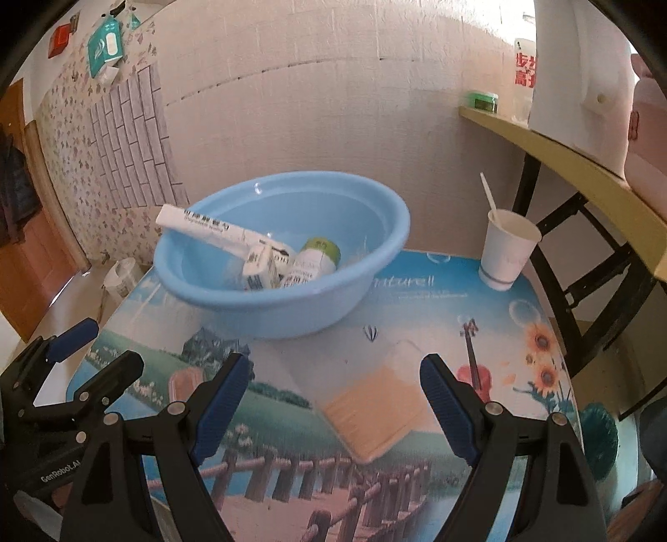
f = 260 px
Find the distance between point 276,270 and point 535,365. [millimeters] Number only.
294
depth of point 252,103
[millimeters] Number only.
541
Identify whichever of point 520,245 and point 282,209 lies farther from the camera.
point 282,209
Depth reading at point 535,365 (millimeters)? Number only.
193
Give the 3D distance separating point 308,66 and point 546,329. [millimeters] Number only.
708
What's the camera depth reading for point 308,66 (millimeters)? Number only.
453
